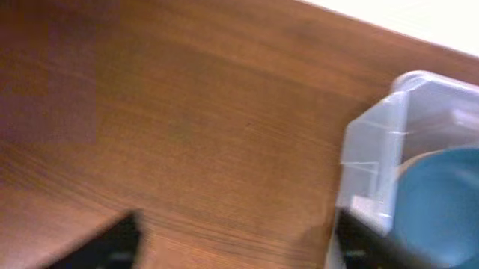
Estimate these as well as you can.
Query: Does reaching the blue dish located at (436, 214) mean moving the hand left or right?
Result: Right
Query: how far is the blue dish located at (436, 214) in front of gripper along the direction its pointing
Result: 18 cm
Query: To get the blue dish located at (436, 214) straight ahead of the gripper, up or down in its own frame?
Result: Down
